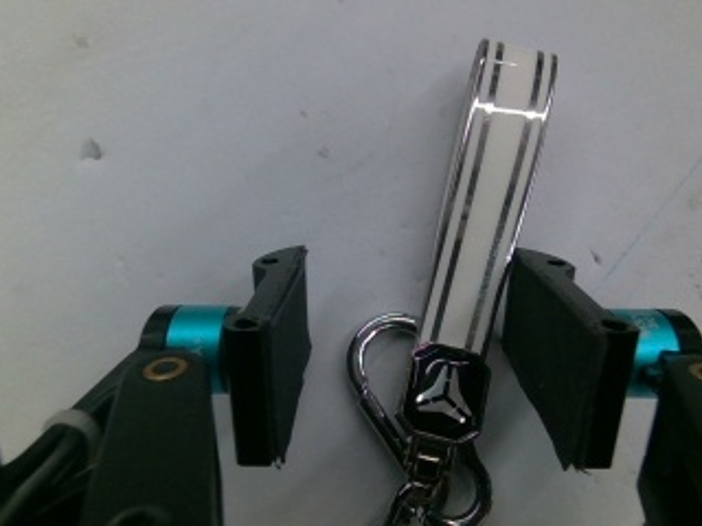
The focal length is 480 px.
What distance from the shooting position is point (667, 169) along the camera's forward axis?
117 mm

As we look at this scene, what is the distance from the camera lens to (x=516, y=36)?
5.00 inches

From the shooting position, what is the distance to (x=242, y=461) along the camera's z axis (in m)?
0.073

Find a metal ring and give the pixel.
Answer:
[380,373]

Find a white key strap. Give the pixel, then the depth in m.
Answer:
[490, 185], 0.099 m

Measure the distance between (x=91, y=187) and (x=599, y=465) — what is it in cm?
12.4

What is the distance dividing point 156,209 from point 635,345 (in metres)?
0.105

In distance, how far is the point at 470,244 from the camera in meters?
0.098

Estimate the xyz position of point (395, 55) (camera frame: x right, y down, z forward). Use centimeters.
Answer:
(1.2, -5.5, 12.6)

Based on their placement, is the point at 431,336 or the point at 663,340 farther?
the point at 431,336

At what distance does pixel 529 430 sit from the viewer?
0.337 feet

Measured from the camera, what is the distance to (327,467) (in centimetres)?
10.2

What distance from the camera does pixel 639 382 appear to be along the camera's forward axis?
0.232 ft

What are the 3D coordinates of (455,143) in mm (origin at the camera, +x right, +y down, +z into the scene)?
(25, -29, 115)

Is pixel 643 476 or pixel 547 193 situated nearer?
pixel 643 476

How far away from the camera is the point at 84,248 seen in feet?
0.379

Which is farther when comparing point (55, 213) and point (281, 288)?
point (55, 213)

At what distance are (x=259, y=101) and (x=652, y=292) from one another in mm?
107
